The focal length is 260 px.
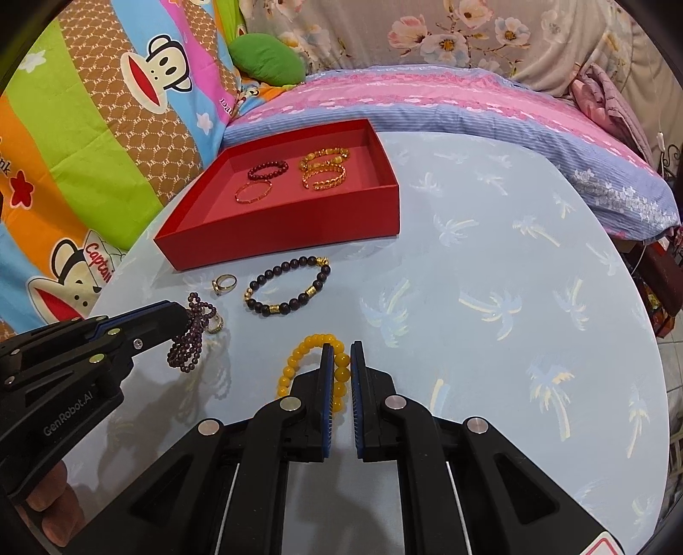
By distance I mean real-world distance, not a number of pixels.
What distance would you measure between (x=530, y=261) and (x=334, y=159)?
0.28 m

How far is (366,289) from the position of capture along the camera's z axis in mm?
200

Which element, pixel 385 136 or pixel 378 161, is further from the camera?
pixel 385 136

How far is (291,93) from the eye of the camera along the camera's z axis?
0.70 meters

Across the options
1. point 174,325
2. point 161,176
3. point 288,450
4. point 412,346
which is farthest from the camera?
point 161,176

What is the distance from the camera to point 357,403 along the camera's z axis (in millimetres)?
81

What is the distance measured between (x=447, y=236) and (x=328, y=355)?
0.17 m

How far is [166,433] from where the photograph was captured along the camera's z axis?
143 mm

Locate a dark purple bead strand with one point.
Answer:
[187,341]

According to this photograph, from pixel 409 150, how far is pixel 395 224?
203mm

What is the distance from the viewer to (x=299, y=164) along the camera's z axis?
1.154ft

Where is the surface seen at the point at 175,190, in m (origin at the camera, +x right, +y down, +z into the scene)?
(-0.318, -0.184, 0.408)

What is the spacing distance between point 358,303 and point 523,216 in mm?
203

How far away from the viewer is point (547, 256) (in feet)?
0.62

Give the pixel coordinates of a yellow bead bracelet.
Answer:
(298,358)

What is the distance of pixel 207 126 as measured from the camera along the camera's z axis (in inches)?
17.91

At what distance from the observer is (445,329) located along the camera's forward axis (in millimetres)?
168

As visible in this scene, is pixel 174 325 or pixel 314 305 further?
pixel 314 305

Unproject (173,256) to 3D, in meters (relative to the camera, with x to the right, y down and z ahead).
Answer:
(-0.174, -0.032, 0.233)

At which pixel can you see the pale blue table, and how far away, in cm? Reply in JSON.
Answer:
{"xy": [490, 273], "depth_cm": 18.9}
